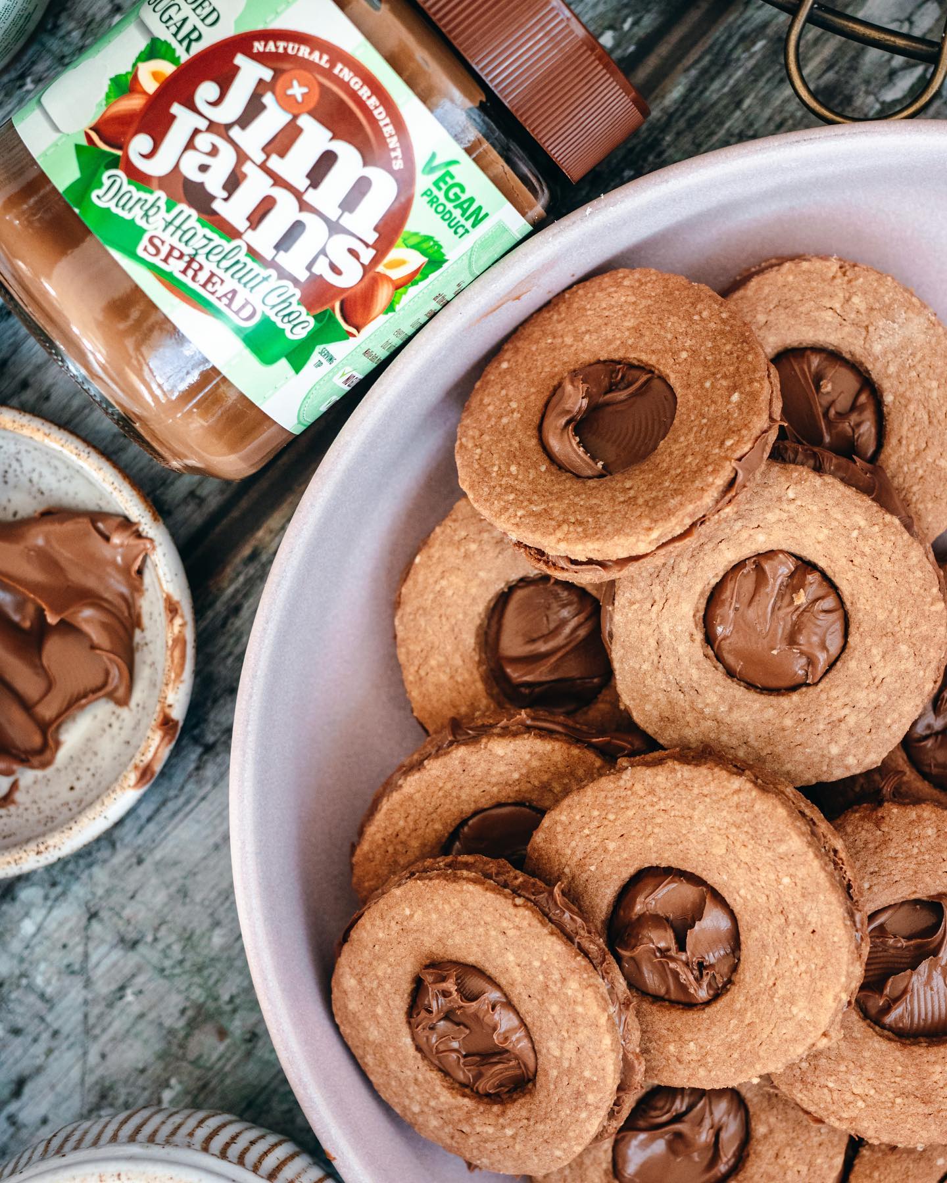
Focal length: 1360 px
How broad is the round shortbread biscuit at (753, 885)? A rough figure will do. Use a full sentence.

The breadth of the round shortbread biscuit at (753, 885) is about 6 centimetres.

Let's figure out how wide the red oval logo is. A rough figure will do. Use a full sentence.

The red oval logo measures 5 centimetres across.

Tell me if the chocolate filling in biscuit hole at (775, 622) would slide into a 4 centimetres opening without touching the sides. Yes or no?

Yes

